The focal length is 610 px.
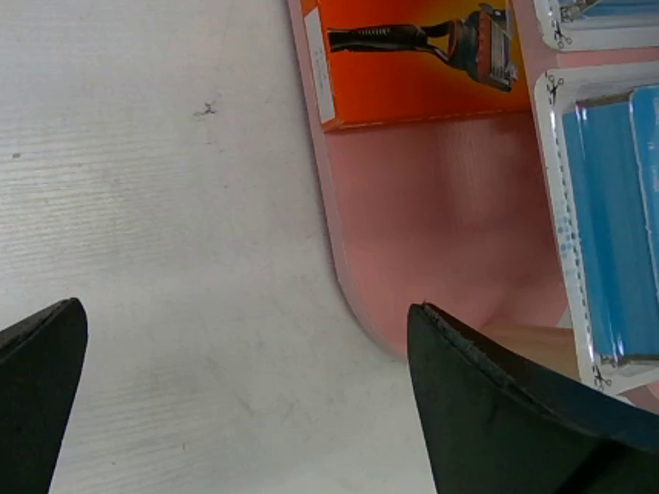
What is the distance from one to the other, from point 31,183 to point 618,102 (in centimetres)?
26.7

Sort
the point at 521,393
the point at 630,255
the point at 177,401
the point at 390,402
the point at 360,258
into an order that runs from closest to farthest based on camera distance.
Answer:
the point at 521,393 → the point at 630,255 → the point at 177,401 → the point at 360,258 → the point at 390,402

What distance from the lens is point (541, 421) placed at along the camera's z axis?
81 millimetres

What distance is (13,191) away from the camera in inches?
11.70

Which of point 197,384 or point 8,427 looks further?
point 197,384

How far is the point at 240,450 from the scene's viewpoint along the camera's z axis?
0.35 metres

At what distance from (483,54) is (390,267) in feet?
0.45

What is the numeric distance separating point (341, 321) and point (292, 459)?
8.7 centimetres

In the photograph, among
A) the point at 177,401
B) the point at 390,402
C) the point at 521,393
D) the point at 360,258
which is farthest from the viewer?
the point at 390,402

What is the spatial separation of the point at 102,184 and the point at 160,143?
4.0cm

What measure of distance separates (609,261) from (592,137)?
3.8 cm

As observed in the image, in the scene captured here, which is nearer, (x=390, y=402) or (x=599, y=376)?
(x=599, y=376)

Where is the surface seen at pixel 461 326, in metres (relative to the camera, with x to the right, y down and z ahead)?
(0.027, 0.016, 0.128)

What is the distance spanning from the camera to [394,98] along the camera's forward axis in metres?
0.34

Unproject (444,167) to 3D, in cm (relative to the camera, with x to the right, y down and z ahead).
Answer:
(7.0, -4.9, 37.9)

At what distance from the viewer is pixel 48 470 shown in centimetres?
11.9

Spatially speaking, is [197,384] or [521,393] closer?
[521,393]

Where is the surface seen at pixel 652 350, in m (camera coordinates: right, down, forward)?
(0.093, 0.030, 0.183)

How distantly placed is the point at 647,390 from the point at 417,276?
173 millimetres

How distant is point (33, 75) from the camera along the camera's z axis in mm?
303

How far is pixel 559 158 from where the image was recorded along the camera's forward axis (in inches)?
7.55

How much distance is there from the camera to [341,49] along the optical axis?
12.68 inches

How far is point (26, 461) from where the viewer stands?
4.24 inches
